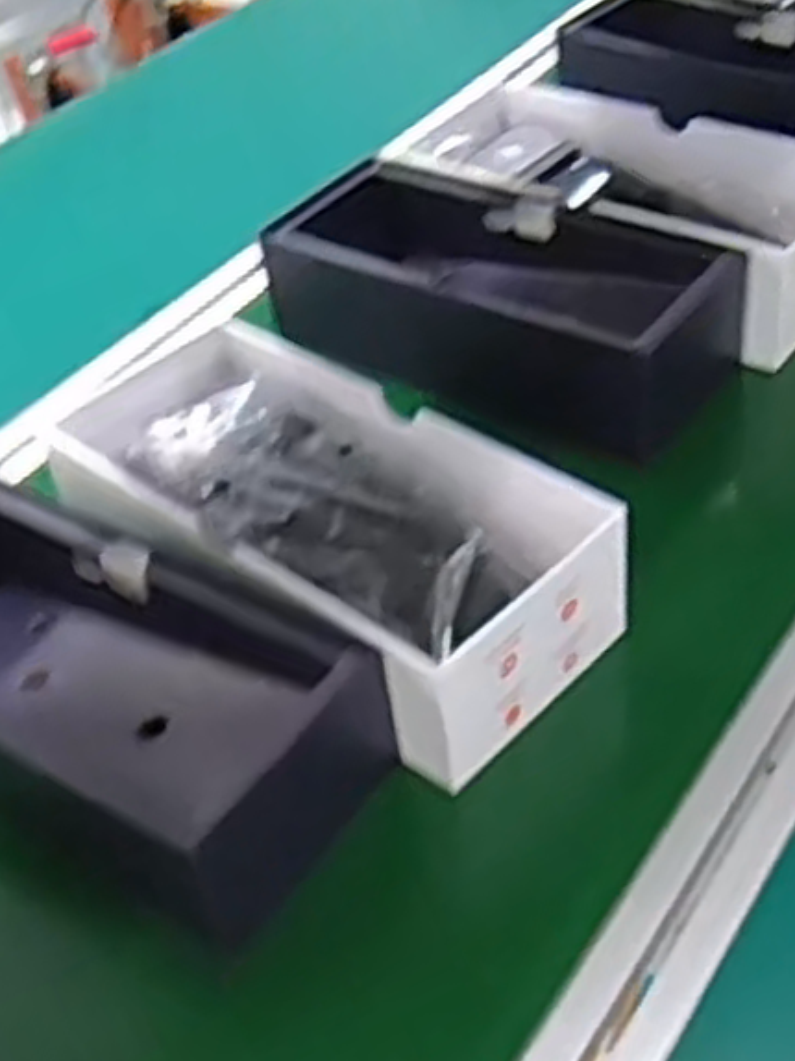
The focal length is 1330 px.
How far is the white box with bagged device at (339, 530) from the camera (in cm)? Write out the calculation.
Endpoints: (152, 362), (572, 683)
Actual size ≈ 24.2 cm
Size in the image = √((572 - 152)² + (683 - 362)²) = 529 px
Distance from the camera = focal length × actual size / size in the image = 1330 × 24.2 / 529 = 60.8 cm
